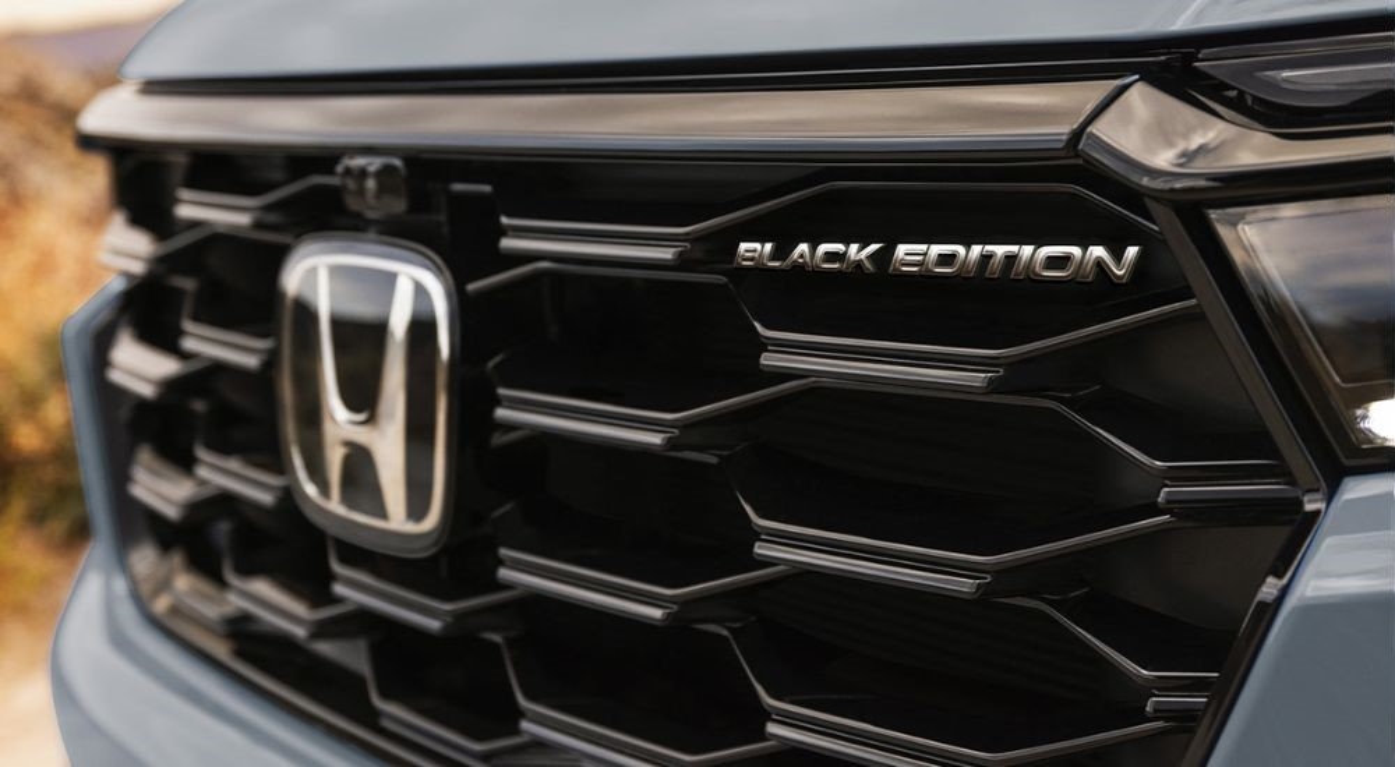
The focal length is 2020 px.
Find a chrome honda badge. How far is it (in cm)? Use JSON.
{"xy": [370, 391], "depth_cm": 92.6}
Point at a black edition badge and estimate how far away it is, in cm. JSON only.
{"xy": [945, 260], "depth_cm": 74.0}
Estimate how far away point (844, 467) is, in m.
0.837
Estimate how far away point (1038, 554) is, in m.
0.742
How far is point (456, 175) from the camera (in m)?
0.909
